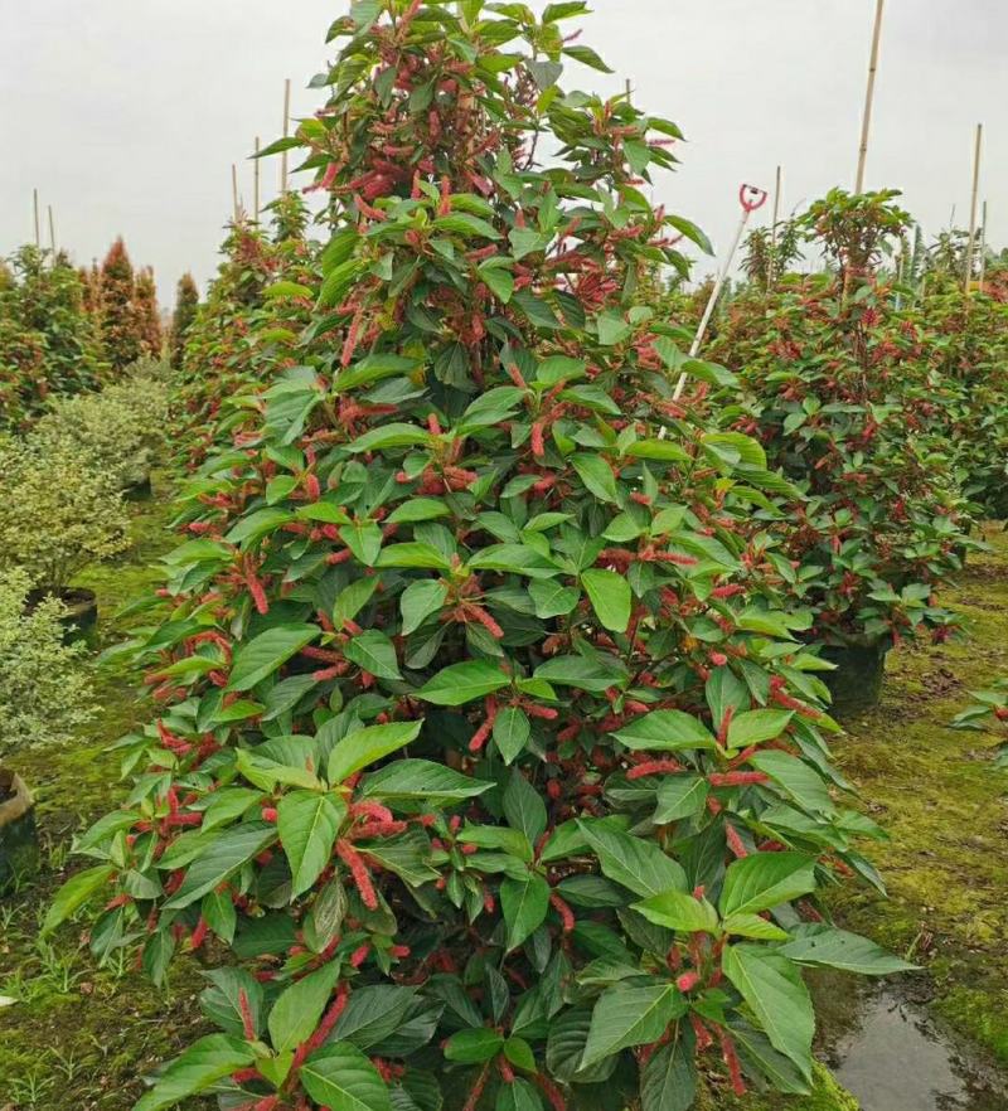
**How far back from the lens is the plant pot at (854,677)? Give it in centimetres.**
366.7 cm.

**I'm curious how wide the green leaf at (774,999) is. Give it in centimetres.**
7.3 cm.

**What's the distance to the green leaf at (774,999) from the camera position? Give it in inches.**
72.2 in.

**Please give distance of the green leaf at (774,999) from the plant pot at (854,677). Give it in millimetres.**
1930 mm.

